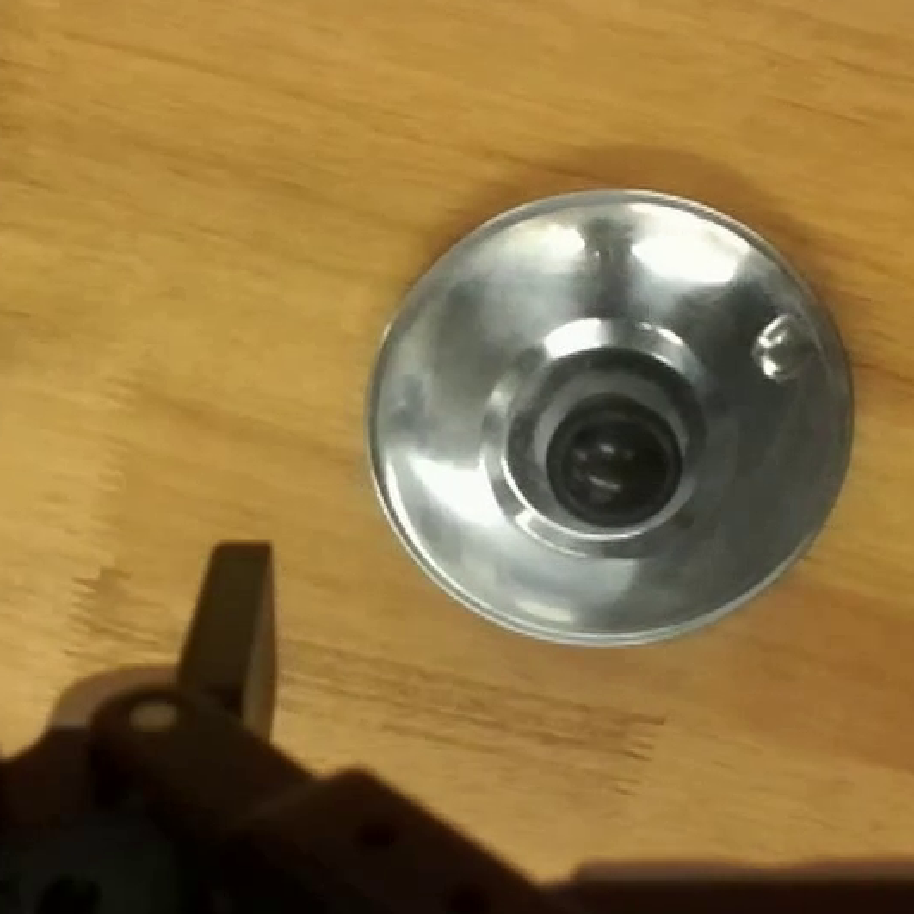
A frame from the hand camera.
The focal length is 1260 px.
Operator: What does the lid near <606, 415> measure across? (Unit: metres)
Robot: 0.095
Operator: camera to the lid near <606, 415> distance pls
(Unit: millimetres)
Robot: 246
